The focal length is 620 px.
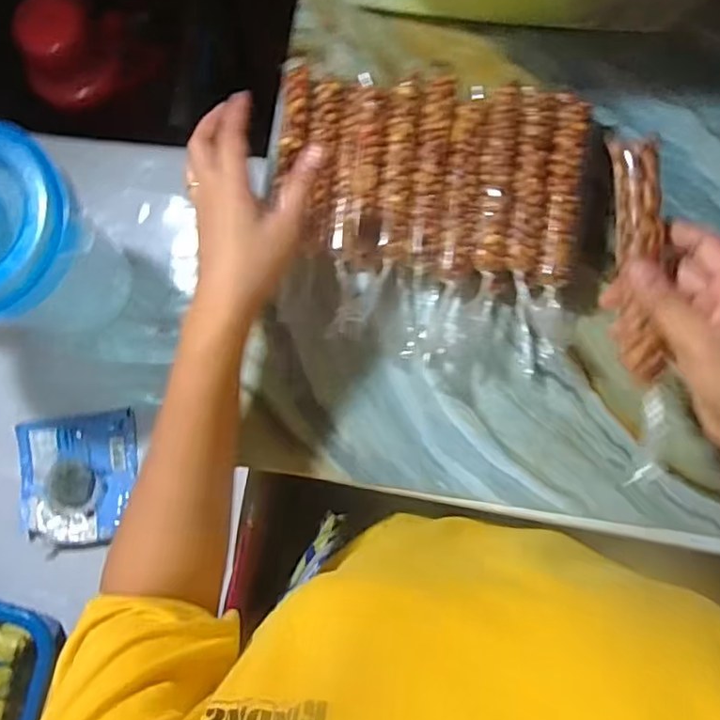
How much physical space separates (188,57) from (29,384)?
0.446 metres

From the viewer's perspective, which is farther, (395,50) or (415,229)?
(395,50)

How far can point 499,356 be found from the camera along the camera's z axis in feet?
1.615

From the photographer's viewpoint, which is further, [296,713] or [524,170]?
[524,170]

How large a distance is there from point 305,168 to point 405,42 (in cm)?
20.4

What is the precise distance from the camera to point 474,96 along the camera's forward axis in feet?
1.619

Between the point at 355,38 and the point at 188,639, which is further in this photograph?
the point at 355,38

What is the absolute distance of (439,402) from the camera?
0.488 m

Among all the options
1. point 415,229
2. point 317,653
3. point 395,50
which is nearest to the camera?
point 317,653

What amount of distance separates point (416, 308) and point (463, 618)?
0.773ft

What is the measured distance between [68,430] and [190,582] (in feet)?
1.117

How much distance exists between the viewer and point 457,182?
46.8 cm

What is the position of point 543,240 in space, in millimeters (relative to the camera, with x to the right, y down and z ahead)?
(132, -90, 471)

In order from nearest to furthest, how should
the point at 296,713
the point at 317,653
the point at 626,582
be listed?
the point at 296,713 → the point at 317,653 → the point at 626,582

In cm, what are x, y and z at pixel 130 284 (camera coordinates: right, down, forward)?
(-27.5, -9.1, 69.9)

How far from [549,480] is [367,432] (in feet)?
0.451

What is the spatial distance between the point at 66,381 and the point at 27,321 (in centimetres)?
8.1

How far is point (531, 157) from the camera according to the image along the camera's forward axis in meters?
0.474

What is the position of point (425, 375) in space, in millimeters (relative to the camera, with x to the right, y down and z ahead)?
(48, 10, 488)

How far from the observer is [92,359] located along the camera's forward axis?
693 mm

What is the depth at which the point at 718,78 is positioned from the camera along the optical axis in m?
0.529

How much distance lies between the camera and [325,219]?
48.6 centimetres

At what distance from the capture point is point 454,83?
478mm
